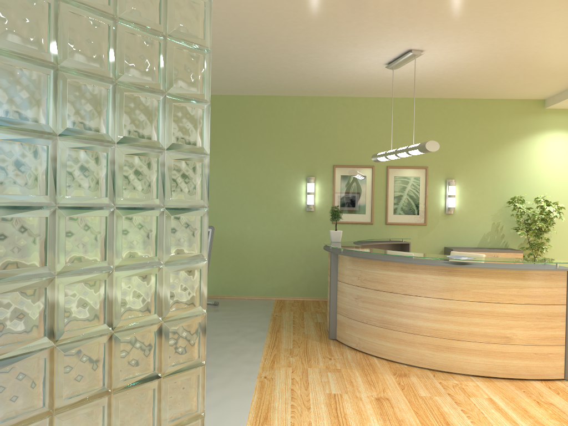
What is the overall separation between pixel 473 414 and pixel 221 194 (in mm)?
5599

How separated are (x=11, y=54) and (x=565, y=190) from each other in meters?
8.91

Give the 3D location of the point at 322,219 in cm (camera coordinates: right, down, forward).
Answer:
(66, 12, 843)

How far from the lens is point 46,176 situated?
1390 millimetres

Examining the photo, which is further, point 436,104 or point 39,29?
point 436,104

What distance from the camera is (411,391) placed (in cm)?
433

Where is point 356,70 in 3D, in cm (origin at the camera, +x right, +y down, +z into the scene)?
(99, -196, 676)

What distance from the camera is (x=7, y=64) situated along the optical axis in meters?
1.28

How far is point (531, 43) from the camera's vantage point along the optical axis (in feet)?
18.2

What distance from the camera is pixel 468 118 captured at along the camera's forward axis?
8346 mm

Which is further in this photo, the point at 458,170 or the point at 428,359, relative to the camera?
the point at 458,170

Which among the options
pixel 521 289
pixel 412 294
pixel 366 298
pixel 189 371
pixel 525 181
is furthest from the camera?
pixel 525 181

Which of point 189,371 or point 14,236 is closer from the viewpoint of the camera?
point 14,236

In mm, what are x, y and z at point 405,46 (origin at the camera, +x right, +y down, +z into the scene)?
(1411, -1940, 5725)

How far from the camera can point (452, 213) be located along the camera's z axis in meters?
8.38

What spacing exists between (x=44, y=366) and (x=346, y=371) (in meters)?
3.85

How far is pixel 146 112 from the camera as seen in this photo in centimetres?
166

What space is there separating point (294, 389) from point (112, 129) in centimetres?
339

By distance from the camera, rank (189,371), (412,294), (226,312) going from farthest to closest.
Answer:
1. (226,312)
2. (412,294)
3. (189,371)

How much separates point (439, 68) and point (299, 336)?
398 cm

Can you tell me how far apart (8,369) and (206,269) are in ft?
2.42

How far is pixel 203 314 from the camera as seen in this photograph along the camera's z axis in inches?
73.4

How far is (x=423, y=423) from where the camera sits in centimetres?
370
